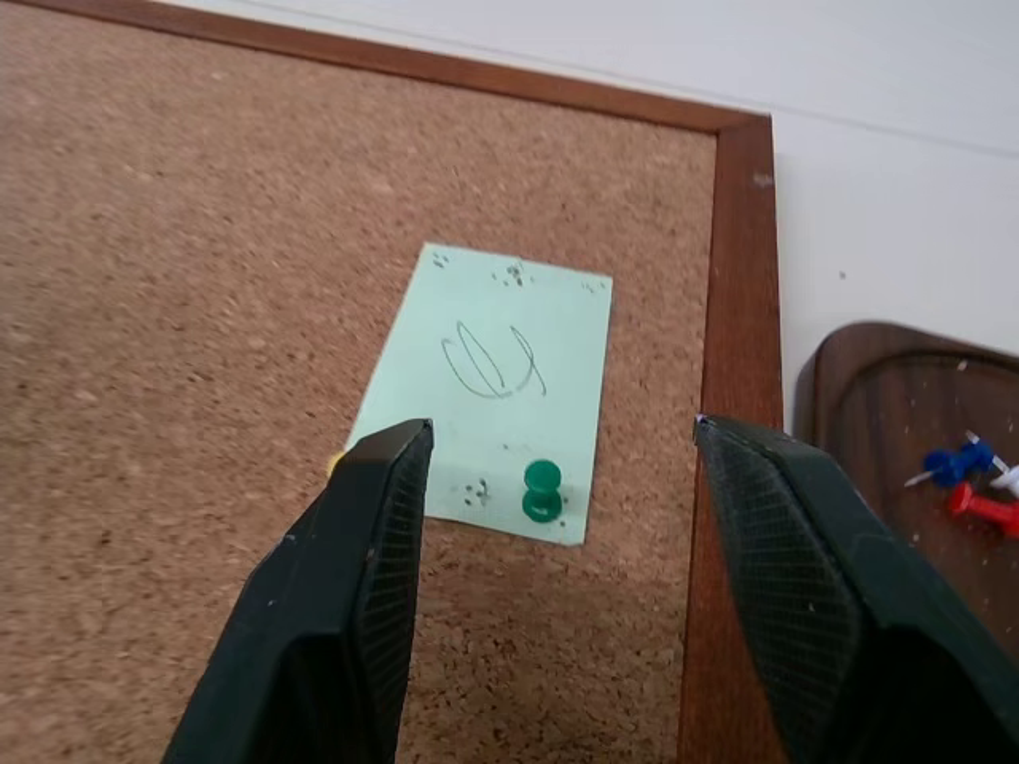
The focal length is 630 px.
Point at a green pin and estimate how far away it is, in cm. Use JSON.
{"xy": [543, 502], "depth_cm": 12.3}
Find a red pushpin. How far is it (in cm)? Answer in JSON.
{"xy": [964, 502], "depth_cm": 13.0}
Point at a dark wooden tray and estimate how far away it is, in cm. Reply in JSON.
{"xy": [900, 393], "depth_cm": 15.1}
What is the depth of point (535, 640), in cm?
10.9
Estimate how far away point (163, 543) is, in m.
0.115
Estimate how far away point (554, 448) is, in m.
0.132
